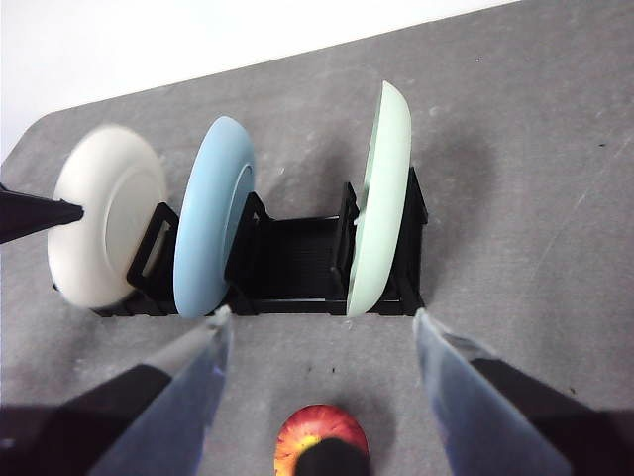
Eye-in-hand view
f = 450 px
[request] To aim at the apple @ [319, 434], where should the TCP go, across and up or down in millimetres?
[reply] 3 millimetres left; 180 millimetres down
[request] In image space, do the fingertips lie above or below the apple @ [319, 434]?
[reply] above
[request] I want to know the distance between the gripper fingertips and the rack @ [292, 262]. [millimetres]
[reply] 366 millimetres
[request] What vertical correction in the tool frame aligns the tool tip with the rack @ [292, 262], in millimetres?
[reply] 135 millimetres down
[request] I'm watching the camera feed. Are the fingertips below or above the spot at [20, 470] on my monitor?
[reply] above
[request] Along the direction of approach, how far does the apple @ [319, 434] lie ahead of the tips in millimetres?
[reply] 137 millimetres
